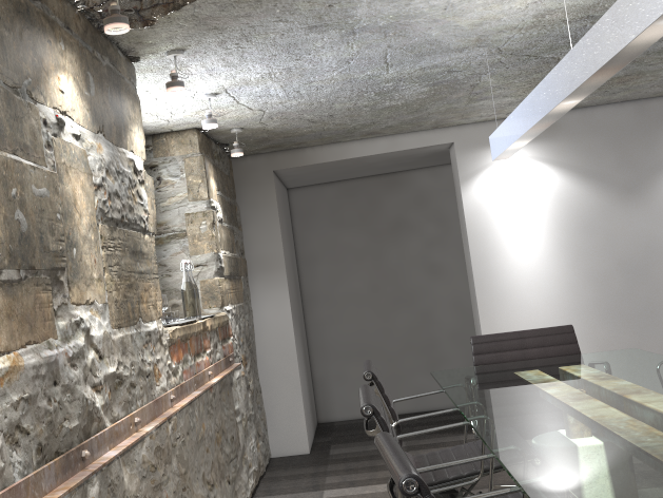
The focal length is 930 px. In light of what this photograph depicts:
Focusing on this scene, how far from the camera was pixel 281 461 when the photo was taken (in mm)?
6428

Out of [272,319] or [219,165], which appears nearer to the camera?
[219,165]

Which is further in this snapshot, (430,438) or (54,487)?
(430,438)

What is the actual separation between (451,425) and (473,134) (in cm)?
390

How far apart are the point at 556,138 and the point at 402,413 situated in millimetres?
2697

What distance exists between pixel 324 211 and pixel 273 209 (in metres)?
1.40

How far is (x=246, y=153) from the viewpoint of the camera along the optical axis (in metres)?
6.59

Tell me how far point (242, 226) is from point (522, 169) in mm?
1998

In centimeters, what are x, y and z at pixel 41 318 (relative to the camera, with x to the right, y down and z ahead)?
(-70, 17, 222)

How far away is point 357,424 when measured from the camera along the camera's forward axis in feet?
25.2

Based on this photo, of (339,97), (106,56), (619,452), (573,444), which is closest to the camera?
(619,452)

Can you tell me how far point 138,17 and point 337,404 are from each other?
530cm

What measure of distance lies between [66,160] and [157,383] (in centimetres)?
104

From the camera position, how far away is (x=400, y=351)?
7.97 metres

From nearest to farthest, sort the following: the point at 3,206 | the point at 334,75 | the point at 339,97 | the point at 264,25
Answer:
the point at 3,206, the point at 264,25, the point at 334,75, the point at 339,97

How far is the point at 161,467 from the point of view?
10.6ft

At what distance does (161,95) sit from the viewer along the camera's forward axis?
4371 millimetres

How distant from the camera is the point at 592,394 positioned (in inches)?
122

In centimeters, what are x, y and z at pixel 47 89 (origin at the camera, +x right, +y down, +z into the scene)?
(-78, -44, 250)

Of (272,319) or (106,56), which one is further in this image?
(272,319)

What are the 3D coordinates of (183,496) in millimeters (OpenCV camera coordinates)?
(-568, 949, 3585)

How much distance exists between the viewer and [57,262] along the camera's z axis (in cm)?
238

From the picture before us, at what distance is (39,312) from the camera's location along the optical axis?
221 cm
